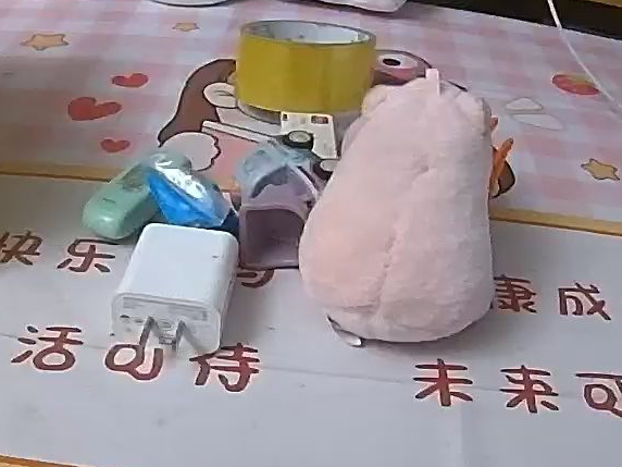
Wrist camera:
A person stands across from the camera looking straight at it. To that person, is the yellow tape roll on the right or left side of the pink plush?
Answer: right
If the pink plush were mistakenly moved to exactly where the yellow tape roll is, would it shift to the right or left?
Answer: left
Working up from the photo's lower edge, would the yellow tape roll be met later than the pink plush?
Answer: yes
